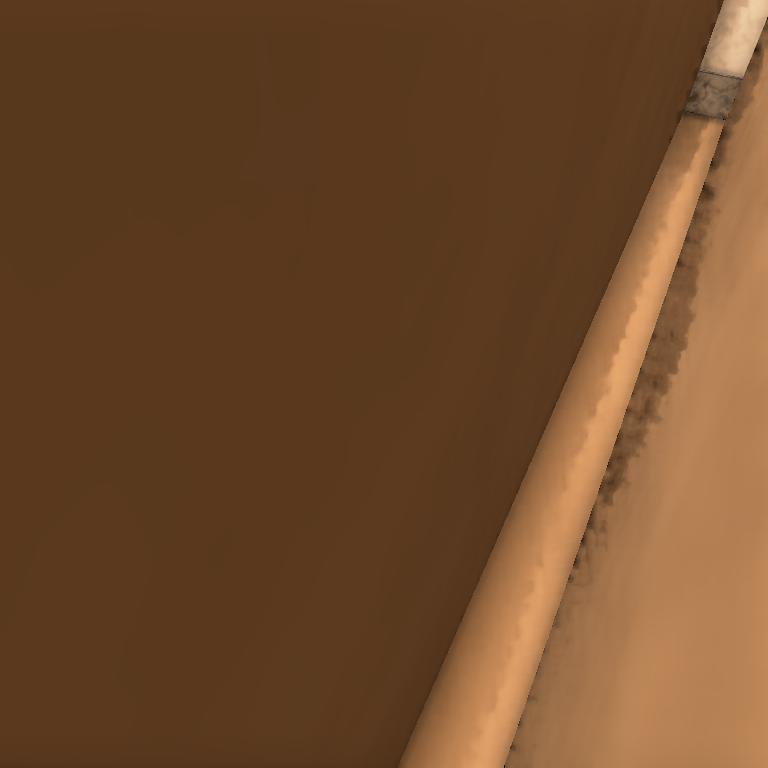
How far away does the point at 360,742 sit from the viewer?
39.7 cm

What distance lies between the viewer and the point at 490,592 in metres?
0.841

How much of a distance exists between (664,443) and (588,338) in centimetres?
77.1

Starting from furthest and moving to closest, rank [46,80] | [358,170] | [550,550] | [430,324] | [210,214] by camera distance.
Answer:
[550,550] > [430,324] > [358,170] > [210,214] > [46,80]

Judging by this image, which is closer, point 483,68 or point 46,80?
point 46,80

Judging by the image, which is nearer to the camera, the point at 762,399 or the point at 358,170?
the point at 358,170

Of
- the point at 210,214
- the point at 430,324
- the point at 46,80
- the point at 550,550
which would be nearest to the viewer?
the point at 46,80

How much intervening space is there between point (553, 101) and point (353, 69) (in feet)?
0.576

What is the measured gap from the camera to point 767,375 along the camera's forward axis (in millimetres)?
211

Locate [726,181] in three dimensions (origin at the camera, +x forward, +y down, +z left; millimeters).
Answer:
(755, -227, -384)

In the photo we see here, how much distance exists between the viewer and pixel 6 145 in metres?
0.061

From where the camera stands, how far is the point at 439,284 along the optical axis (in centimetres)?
20.6

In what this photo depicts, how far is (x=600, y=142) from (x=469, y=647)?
0.591 metres

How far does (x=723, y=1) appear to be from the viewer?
4.970 feet

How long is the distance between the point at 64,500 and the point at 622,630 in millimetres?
274

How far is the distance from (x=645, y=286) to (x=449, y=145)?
1.171 m

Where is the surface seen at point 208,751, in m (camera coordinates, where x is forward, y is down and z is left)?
(0.164, 0.090, 0.043)

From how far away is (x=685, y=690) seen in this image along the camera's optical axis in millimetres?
169

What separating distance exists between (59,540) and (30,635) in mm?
13

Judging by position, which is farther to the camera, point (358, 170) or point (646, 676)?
point (646, 676)

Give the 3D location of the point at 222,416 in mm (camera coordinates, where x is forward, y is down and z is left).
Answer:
(113, 5, 27)

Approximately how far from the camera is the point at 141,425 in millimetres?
94

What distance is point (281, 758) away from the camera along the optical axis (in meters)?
0.234
